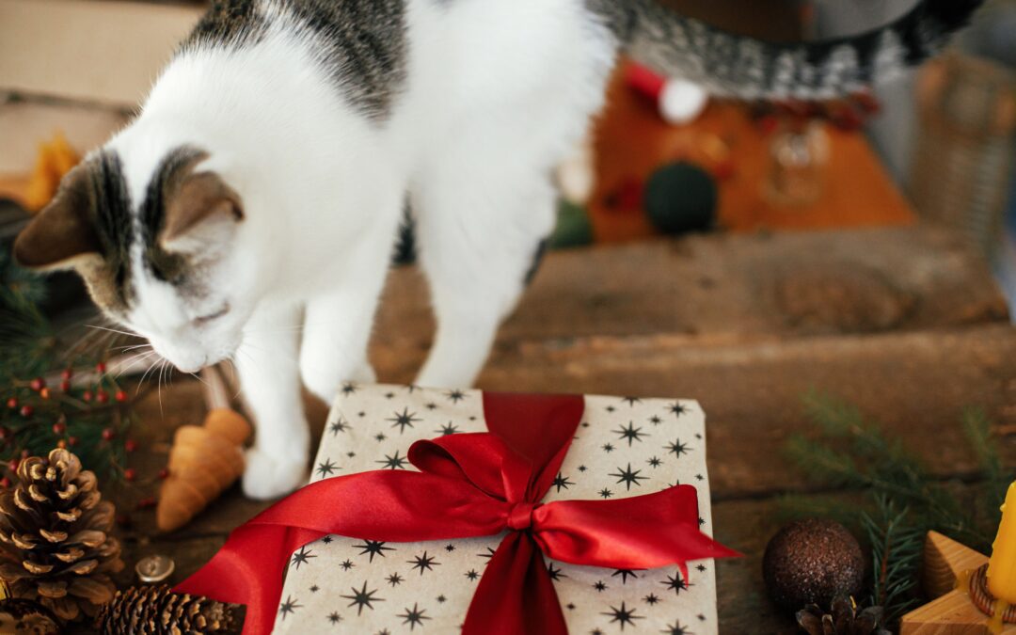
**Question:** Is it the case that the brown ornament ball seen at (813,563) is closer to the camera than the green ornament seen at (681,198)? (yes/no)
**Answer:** yes

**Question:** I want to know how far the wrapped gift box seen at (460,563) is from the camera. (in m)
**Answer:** 0.65 m

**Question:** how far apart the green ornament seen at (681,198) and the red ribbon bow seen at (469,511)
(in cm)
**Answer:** 59 cm

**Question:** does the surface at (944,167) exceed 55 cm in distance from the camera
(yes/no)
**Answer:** yes

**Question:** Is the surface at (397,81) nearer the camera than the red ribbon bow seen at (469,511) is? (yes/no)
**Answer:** no

